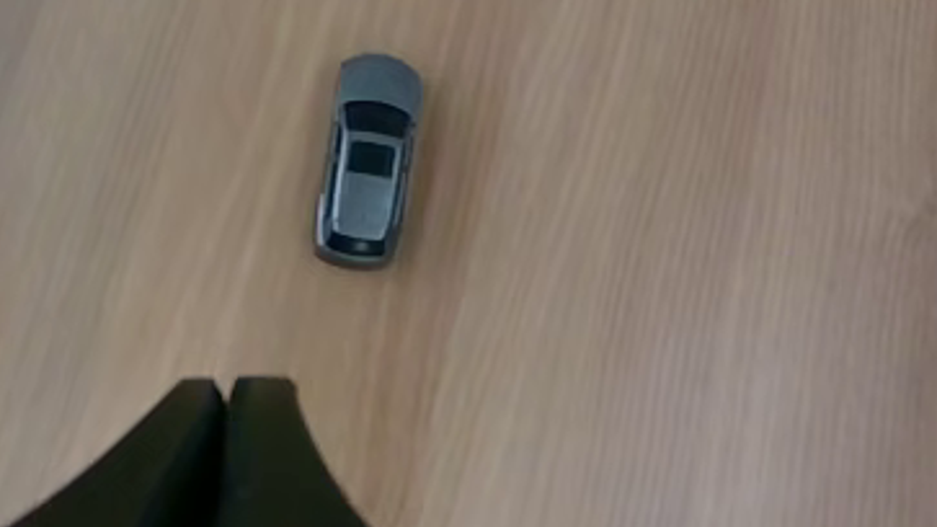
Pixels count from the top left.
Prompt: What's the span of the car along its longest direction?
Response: 2.6 inches

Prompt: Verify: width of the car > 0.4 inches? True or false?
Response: True

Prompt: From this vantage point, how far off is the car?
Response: 12.1 inches

